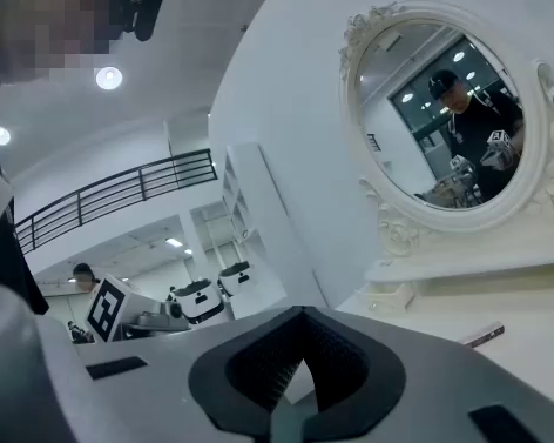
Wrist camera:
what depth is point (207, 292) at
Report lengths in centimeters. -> Its depth is about 226.8 centimeters.
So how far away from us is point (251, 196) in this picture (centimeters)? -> Somewhere near 125.6 centimeters.
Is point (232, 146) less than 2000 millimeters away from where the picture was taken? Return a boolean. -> true
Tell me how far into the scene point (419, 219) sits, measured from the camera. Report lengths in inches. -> Approximately 16.4 inches.
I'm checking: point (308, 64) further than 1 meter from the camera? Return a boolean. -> false
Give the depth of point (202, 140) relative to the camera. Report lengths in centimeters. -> I'd say 418.8 centimeters.
